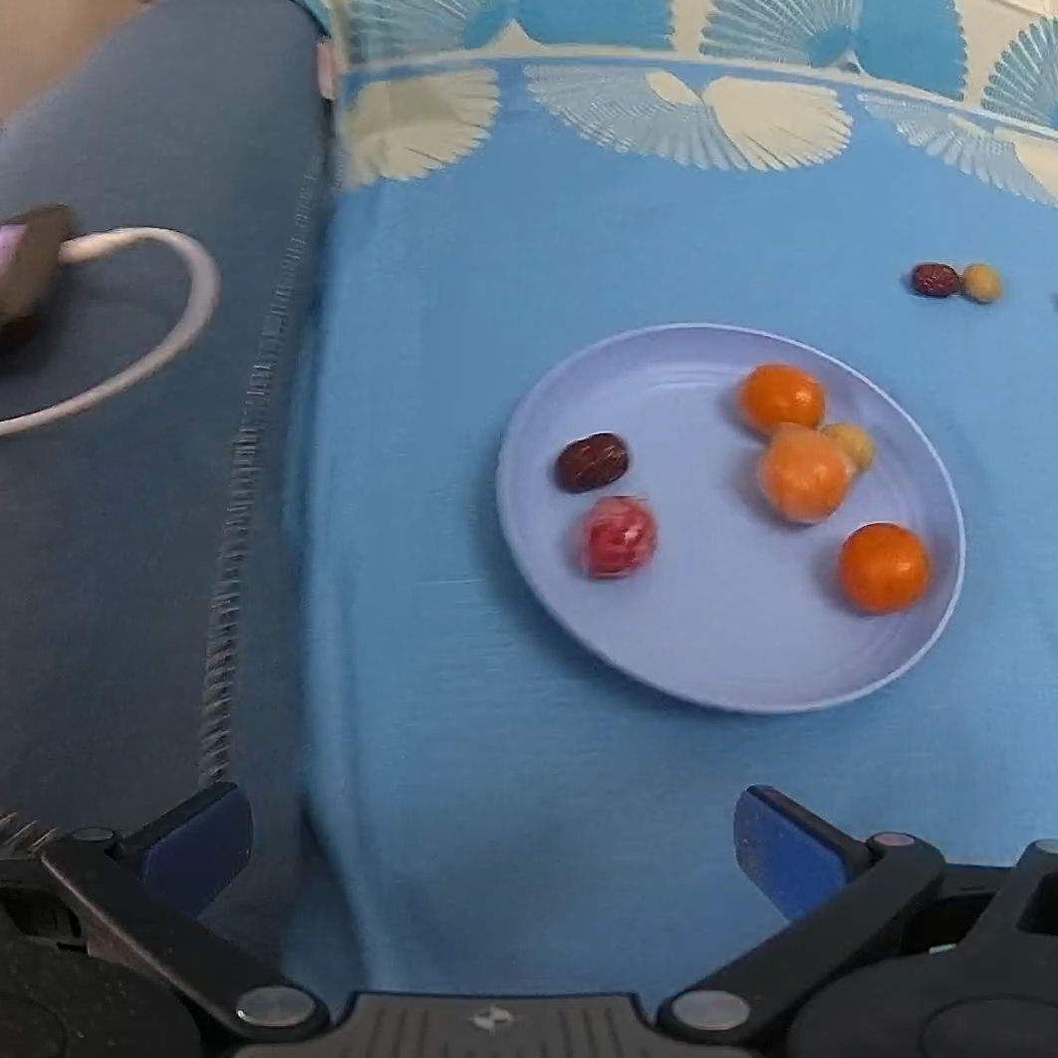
- I'm wondering whether the red fruit @ 620,528 is less wide than 7 cm.
[A] No [B] Yes
- [B]
- Report the point-to-point distance between the pale blue plate @ 736,618 and the red fruit @ 620,528.
[A] 5.9 cm [B] 3.4 cm
- [A]
- As seen in the photo, which lies farther from the camera: the red fruit @ 620,528 or the dark blue padded armrest?
[A] the red fruit [B] the dark blue padded armrest
- [A]
